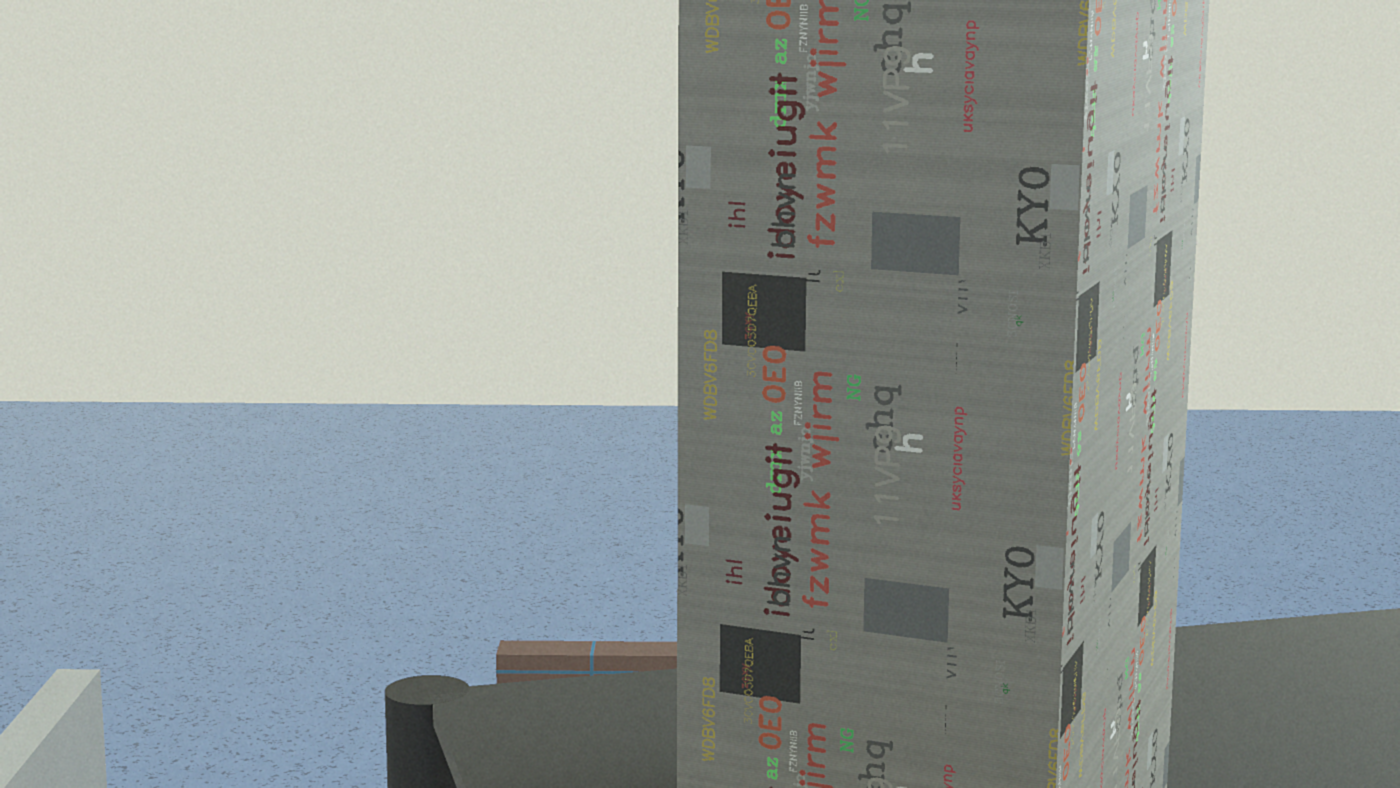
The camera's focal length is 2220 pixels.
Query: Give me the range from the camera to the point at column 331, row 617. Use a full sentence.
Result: In this image, the depth of the point at column 331, row 617 is roughly 136 in.
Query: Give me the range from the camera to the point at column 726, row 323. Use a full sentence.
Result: In this image, the depth of the point at column 726, row 323 is roughly 14 in.
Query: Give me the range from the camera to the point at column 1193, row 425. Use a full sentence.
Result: In this image, the depth of the point at column 1193, row 425 is roughly 186 in.
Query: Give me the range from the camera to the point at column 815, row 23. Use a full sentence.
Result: In this image, the depth of the point at column 815, row 23 is roughly 13 in.
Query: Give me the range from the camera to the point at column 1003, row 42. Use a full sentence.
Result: In this image, the depth of the point at column 1003, row 42 is roughly 13 in.
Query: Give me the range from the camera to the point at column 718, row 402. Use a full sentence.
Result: In this image, the depth of the point at column 718, row 402 is roughly 14 in.
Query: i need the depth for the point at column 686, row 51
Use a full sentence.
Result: Along the camera's viewing axis, the point at column 686, row 51 is 14 in out.
